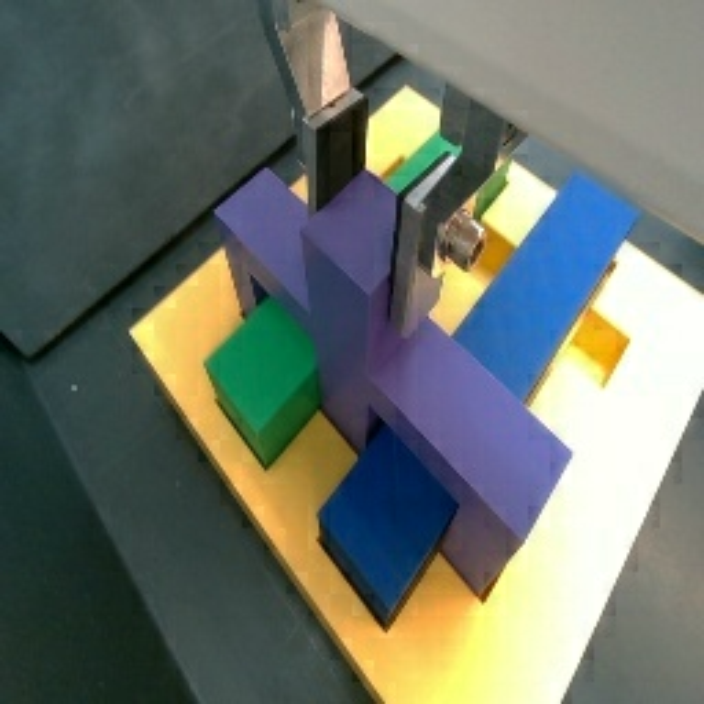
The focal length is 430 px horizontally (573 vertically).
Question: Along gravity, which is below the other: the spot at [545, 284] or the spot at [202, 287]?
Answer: The spot at [202, 287]

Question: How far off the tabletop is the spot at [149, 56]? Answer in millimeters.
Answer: Approx. 74 mm

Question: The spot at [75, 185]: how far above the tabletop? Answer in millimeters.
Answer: Approx. 48 mm

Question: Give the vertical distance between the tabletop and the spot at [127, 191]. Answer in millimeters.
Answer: Approx. 34 mm

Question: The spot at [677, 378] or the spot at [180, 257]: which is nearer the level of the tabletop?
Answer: The spot at [180, 257]

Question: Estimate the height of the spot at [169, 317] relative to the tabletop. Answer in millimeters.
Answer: Approx. 53 mm

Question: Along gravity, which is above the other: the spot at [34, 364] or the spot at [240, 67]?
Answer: The spot at [240, 67]

